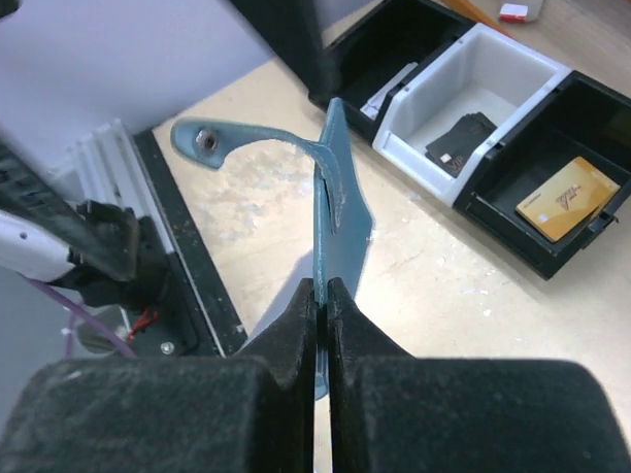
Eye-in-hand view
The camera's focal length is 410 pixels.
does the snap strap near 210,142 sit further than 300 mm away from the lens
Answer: no
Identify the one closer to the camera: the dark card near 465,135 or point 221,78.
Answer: Between the dark card near 465,135 and point 221,78, the one that comes first in depth is the dark card near 465,135.
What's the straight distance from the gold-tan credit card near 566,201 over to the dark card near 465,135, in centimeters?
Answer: The dark card near 465,135 lies at a distance from the gold-tan credit card near 566,201 of about 13.7 cm.
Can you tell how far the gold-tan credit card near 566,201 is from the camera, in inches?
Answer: The z-distance from the camera to the gold-tan credit card near 566,201 is 16.7 in.
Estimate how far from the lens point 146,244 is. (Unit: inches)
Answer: The distance from the camera to point 146,244 is 20.4 in.
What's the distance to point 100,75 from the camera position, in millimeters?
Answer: In camera coordinates, point 100,75 has a depth of 559 mm.
